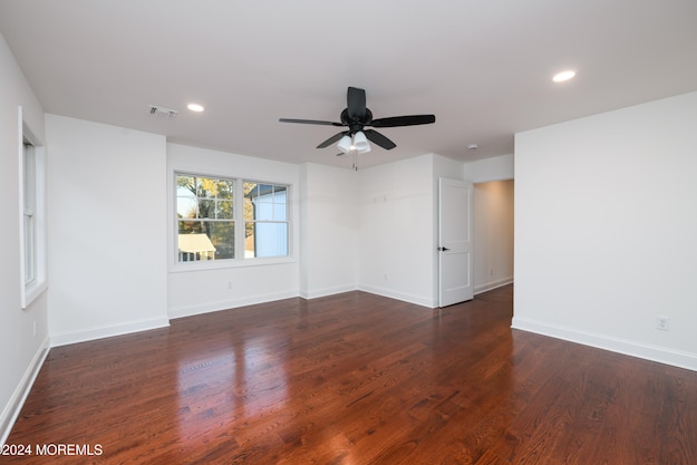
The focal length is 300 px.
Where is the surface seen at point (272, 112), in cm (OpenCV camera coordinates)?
(-80, -127, 319)

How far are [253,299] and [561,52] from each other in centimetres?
495

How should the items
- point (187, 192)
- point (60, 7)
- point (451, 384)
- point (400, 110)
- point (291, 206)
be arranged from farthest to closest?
point (291, 206) → point (187, 192) → point (400, 110) → point (451, 384) → point (60, 7)

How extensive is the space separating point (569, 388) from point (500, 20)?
279 centimetres

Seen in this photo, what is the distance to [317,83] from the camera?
2.56m

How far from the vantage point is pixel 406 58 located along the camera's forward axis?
7.29 ft

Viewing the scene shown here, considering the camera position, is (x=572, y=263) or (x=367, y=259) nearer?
(x=572, y=263)

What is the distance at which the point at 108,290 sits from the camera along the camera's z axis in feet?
11.8

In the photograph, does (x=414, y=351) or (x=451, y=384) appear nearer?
(x=451, y=384)

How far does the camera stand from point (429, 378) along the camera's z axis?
2641mm

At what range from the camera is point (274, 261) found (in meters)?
5.45

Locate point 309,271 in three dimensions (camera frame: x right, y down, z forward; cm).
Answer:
(-72, 72, 554)

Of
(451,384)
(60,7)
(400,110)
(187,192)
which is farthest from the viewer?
(187,192)

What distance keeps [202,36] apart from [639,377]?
4.40m

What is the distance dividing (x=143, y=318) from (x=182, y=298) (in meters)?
0.62

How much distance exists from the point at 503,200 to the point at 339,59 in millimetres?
5547

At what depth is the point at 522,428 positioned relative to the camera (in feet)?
6.49

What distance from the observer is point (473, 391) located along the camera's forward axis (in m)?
2.42

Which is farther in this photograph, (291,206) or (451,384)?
(291,206)

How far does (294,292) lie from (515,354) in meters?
3.76

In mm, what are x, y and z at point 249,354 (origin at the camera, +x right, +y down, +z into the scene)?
(-1040, 1272, 3149)

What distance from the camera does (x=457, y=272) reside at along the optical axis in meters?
5.25

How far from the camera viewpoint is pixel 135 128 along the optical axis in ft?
12.2
